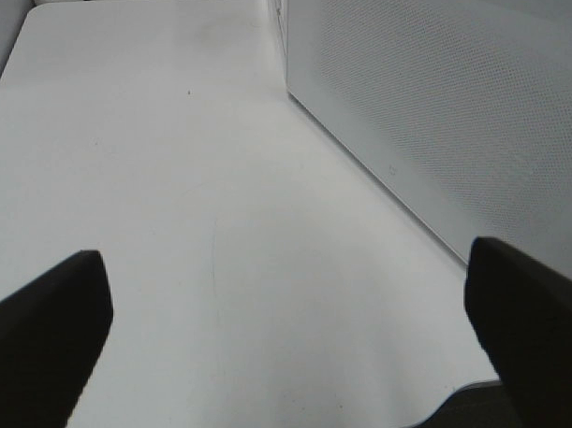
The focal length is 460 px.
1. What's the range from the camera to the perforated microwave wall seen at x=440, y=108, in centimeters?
~34.6 cm
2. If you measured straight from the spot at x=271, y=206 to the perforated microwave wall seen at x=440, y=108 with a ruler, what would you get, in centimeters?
~18.2 cm
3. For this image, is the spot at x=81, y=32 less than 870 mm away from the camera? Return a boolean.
True
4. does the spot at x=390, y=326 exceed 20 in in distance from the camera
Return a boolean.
False
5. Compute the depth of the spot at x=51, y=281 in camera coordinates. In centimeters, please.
~10.0 cm
